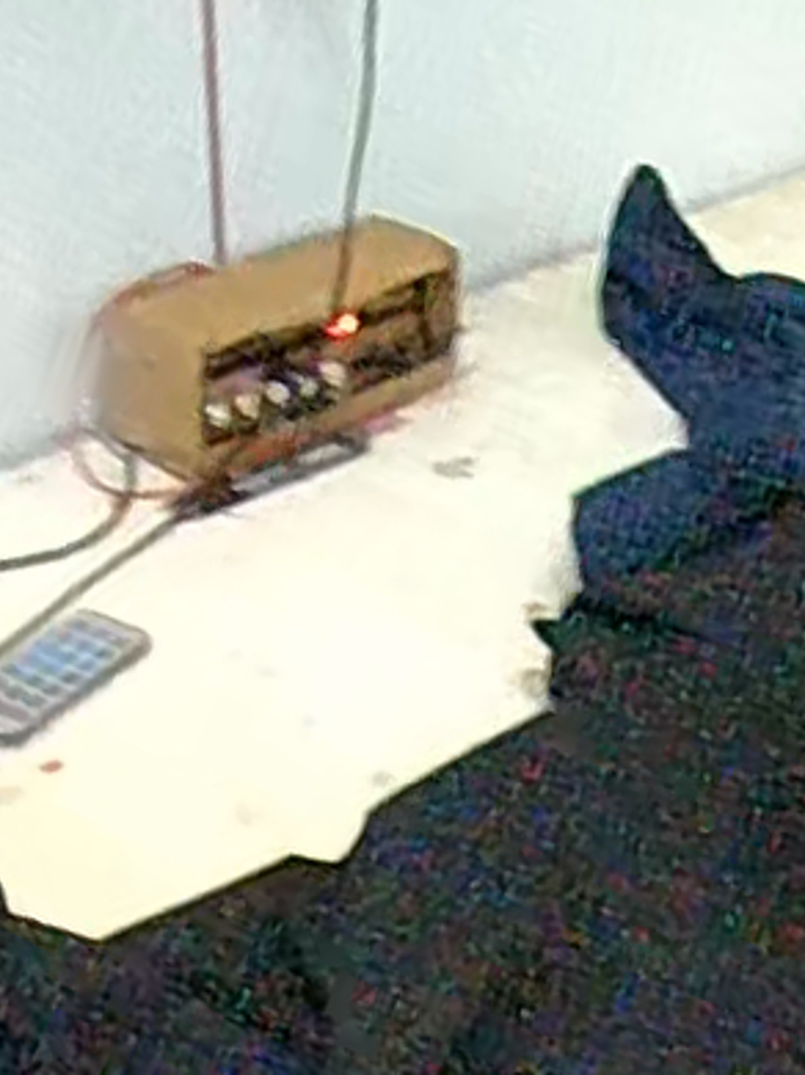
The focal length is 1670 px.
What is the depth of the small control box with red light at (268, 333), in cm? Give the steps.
Edge pixels: (94, 401), (460, 303)
Physical size ≈ 19.4 cm
Size in the image = √((460 - 94)² + (401 - 303)²) = 379 px
Distance = focal length × physical size / size in the image = 1670 × 19.4 / 379 = 85.5 cm
